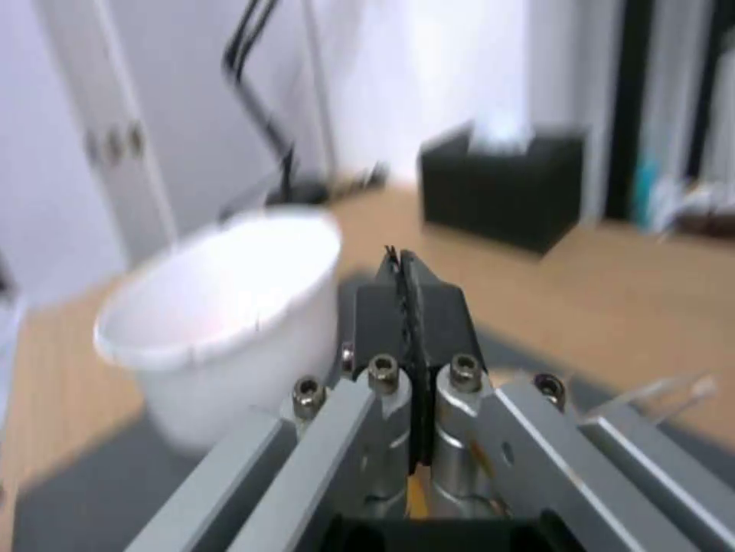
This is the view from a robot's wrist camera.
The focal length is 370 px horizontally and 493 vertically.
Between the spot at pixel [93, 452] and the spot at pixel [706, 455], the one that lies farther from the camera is the spot at pixel [93, 452].
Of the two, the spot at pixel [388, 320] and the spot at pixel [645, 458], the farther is the spot at pixel [388, 320].
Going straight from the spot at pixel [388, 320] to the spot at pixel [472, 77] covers 22.8 inches.
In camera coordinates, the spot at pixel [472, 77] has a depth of 23.9 inches.
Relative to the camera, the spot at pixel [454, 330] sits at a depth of 4.1 inches.
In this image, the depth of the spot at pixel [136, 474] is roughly 12.1 inches.
